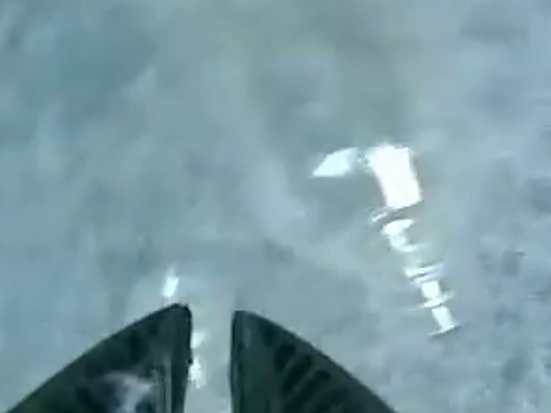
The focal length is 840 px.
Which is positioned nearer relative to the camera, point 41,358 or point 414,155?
point 414,155

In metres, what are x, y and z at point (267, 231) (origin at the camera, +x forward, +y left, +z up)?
(0.168, 0.002, -0.005)

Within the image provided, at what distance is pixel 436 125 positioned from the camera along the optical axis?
0.515 ft

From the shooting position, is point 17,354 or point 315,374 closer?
point 315,374

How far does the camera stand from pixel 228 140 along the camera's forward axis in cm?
15.9

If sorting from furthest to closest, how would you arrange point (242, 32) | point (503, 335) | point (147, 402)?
point (503, 335)
point (242, 32)
point (147, 402)

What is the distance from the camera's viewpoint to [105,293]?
6.92 inches

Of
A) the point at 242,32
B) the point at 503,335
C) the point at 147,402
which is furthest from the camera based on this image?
the point at 503,335

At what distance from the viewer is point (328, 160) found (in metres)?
0.16

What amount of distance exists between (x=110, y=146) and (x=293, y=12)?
0.143 ft

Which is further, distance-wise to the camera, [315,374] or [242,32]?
[242,32]

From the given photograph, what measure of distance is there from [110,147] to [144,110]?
0.01 m

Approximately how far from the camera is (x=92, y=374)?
107 mm

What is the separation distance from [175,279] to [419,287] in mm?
50

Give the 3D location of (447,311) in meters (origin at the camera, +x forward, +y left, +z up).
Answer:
(0.175, -0.036, -0.022)

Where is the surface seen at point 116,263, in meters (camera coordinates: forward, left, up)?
(0.172, 0.033, -0.012)

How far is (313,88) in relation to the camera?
0.15 metres

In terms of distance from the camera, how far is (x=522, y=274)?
0.17 meters

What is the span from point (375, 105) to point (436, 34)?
0.02 m

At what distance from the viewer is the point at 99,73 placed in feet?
0.51

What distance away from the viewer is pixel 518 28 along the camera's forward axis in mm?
148

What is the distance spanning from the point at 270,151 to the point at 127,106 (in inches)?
1.12
